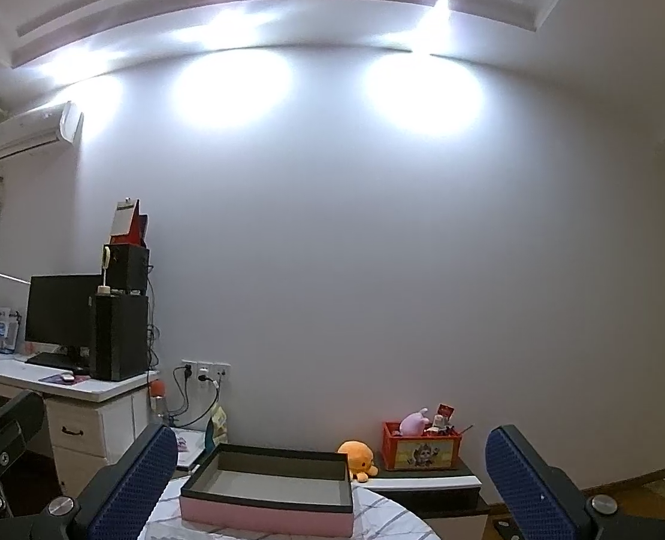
(1) Find the distance between point 112,52 and the camera. Say it as you would aloud.
Solution: one hundred sixty-seven centimetres
(2) How far is point 69,167 from where the picture was taken? Say it as you would aloud.
Solution: one hundred seventy-six centimetres
(3) Need depth of point 547,202 from the camera. Say it as you would aloud.
Solution: one hundred seventy-four centimetres
(4) For the log: distance between point 112,52 and point 547,202? Say it as you would aloud.
Solution: two hundred sixty-five centimetres
(5) Estimate the distance from the camera to point 425,245. Say it as you would aloud.
Solution: one hundred sixty-nine centimetres
